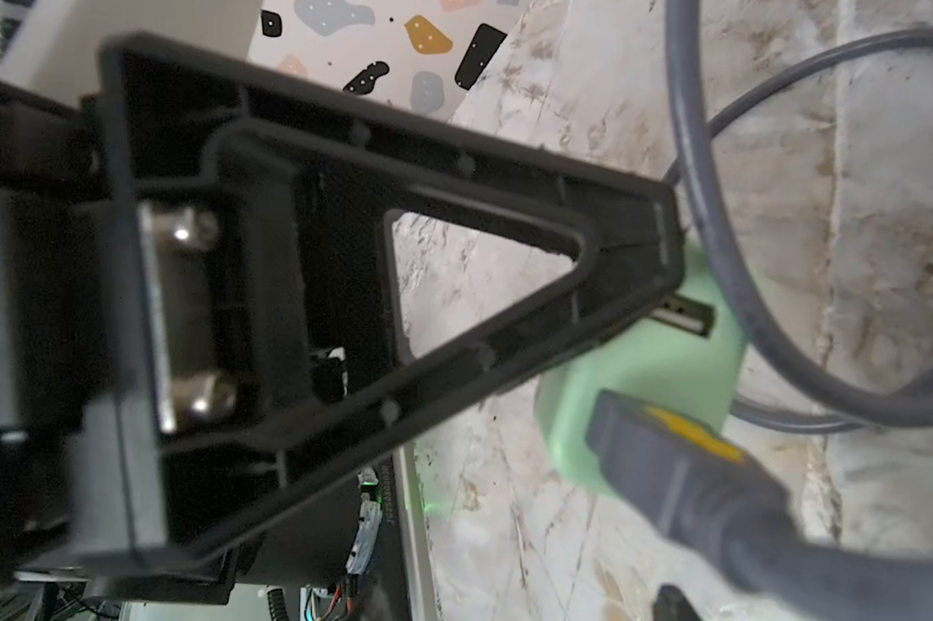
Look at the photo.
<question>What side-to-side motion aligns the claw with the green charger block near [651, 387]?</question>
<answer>1.9 cm right.</answer>
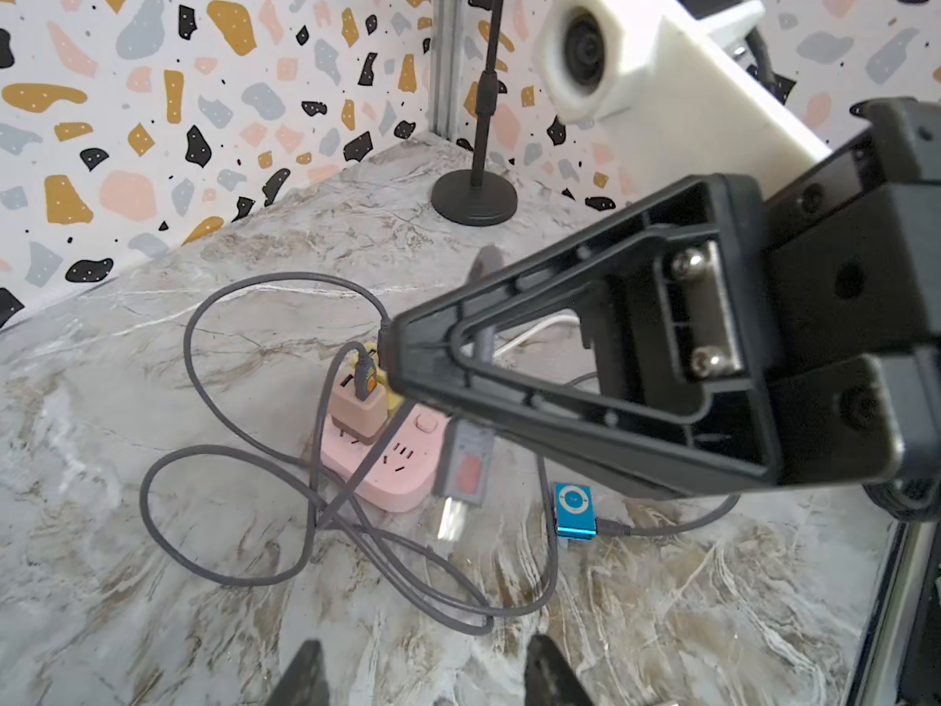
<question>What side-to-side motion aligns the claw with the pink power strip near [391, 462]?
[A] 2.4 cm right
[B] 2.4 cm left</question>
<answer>B</answer>
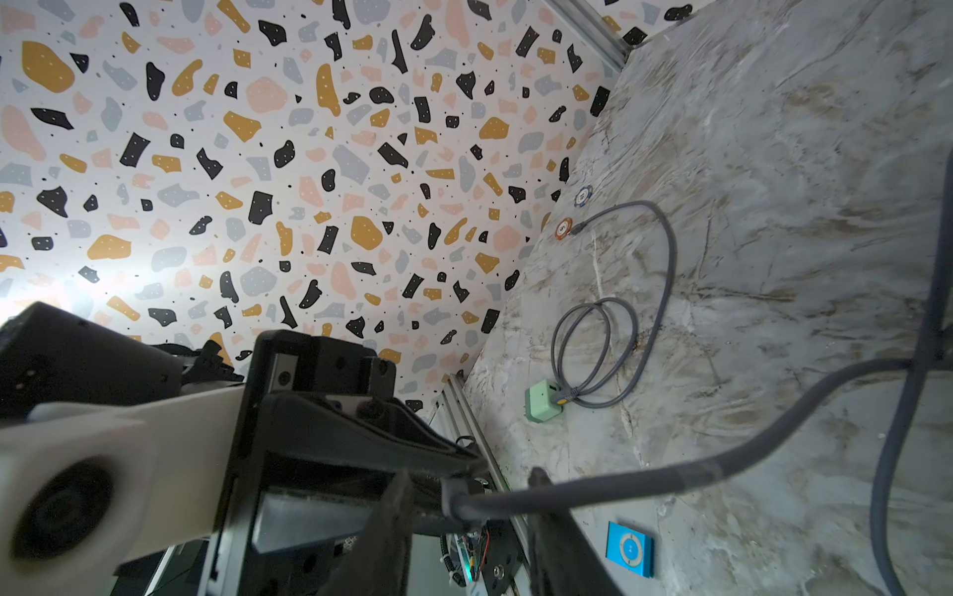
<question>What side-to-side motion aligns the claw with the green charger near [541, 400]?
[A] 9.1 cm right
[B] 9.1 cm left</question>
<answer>A</answer>
